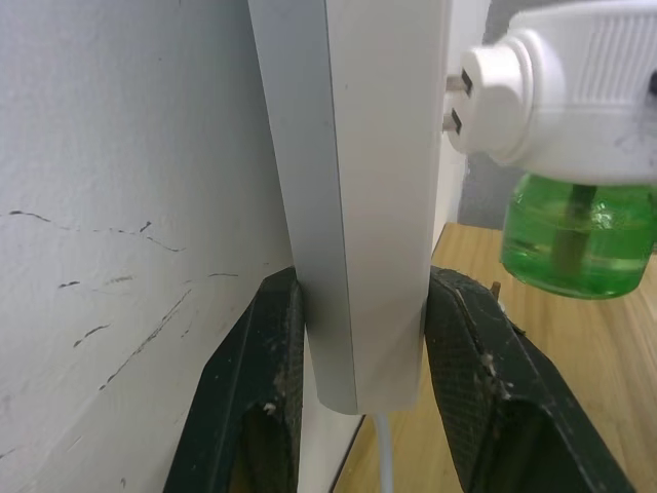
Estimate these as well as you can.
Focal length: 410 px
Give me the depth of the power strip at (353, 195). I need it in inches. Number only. 2.9
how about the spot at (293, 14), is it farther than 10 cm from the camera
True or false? False
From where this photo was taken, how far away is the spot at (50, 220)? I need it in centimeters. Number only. 6.8
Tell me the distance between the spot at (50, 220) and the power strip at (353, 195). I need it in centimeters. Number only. 5.2
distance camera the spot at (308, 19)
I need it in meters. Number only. 0.061
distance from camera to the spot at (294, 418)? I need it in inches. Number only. 2.6
